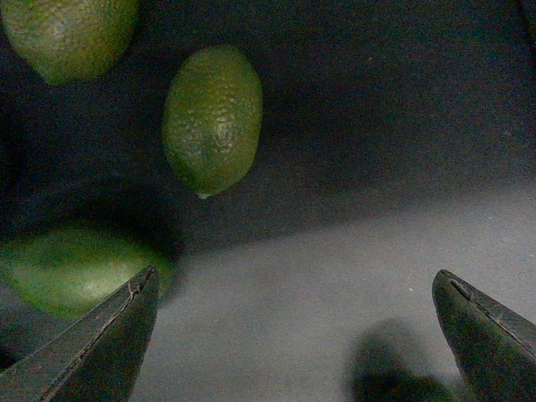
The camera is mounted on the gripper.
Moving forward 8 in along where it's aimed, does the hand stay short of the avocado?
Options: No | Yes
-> No
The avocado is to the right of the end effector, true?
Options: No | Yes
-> No
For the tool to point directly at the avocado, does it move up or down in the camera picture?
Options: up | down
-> up
